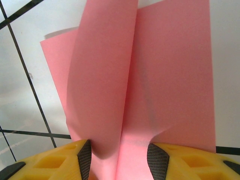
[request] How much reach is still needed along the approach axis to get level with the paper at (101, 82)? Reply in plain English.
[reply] That'd be 0.5 cm.
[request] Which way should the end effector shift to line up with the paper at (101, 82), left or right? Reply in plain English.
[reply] Pretty sure it's left.
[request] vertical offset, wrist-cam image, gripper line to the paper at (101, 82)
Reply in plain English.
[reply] Should be 4.1 cm up.
